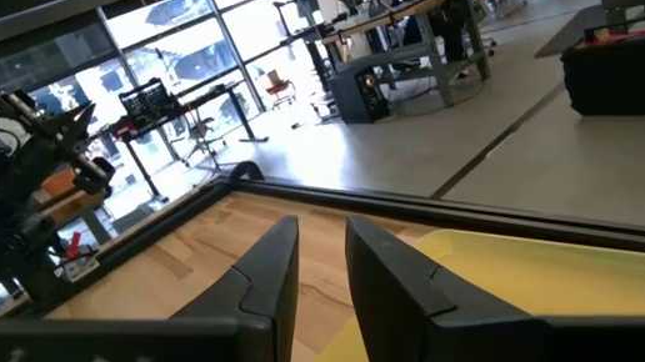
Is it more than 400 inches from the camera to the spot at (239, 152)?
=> no
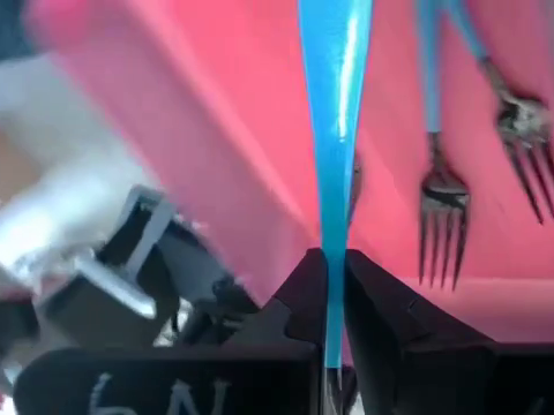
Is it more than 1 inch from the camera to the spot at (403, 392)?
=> yes
